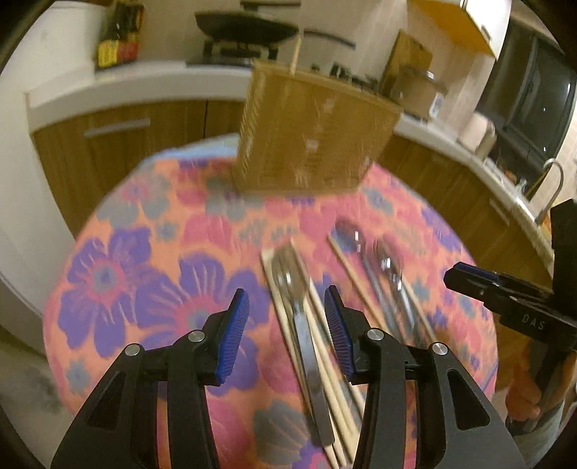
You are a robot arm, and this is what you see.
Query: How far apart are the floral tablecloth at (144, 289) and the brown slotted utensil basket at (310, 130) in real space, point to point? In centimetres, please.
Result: I get 21.2 cm.
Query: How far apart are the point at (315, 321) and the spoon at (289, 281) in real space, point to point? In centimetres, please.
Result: I get 4.1 cm.
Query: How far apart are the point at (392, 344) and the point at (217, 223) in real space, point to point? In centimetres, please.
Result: I get 18.8 cm.
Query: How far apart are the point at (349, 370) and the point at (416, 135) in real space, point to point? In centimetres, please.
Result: I get 68.1 cm.
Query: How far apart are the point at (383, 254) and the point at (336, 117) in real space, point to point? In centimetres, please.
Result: I get 16.7 cm.
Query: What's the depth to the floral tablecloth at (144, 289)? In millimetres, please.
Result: Its depth is about 147 mm.
